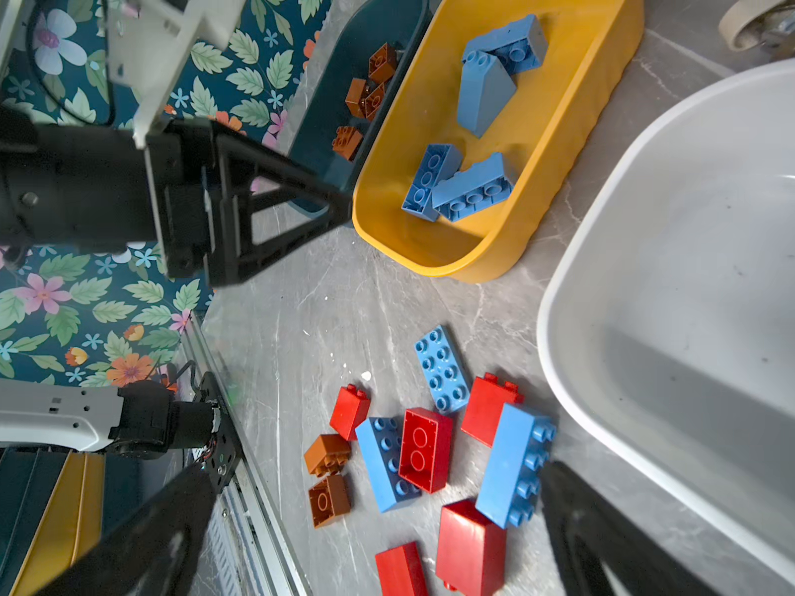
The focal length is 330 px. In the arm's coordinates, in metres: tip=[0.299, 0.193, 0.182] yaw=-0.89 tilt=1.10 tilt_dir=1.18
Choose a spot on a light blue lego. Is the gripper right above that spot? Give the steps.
Light blue lego: at (525, 431)
Where the gripper would land: (555, 469)
Error right in the image: about -0.003 m
Error up in the image: about 0.020 m
Image right, in the arm's axes = (cos(yaw), sin(yaw)) = (cos(-0.89), sin(-0.89)) = (0.629, -0.777)
Image up, in the arm's axes = (-sin(yaw), cos(yaw)) = (0.777, 0.629)
Move = error right * image right + error up * image up = -0.003 * (0.629, -0.777) + 0.020 * (0.777, 0.629) = (0.014, 0.015) m
Target = tip + move = (0.299, 0.193) + (0.014, 0.015) = (0.313, 0.208) m
Distance to move = sqrt(0.014^2 + 0.015^2) = 0.021 m
Lined up (within 0.02 m)? 0.021 >= 0.02, so no
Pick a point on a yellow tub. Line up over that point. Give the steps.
Yellow tub: at (535, 125)
Where the gripper would land: (555, 469)
Error right in the image: about 0.039 m (measured in the arm's xy plane; from this camera angle, the point appears left of the landing spot)
Error up in the image: about 0.237 m
Image right, in the arm's axes = (cos(yaw), sin(yaw)) = (cos(-0.89), sin(-0.89)) = (0.629, -0.777)
Image up, in the arm's axes = (-sin(yaw), cos(yaw)) = (0.777, 0.629)
Move = error right * image right + error up * image up = 0.039 * (0.629, -0.777) + 0.237 * (0.777, 0.629) = (0.209, 0.119) m
Target = tip + move = (0.299, 0.193) + (0.209, 0.119) = (0.508, 0.312) m
Distance to move = sqrt(0.209^2 + 0.119^2) = 0.241 m
Lined up before moving (within 0.02 m)? 0.241 >= 0.02, so no
